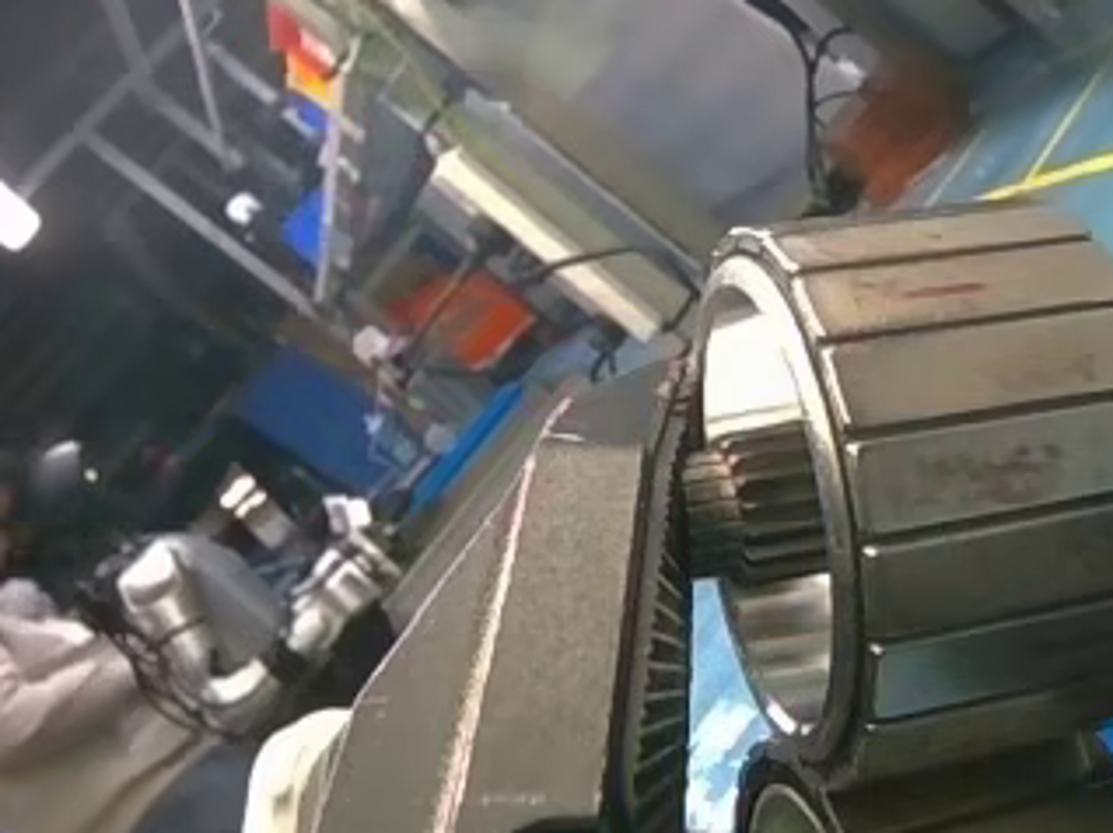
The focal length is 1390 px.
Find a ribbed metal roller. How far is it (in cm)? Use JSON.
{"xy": [960, 365], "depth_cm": 8.2}
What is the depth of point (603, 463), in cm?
7.9
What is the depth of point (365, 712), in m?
0.068
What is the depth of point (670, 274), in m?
1.100
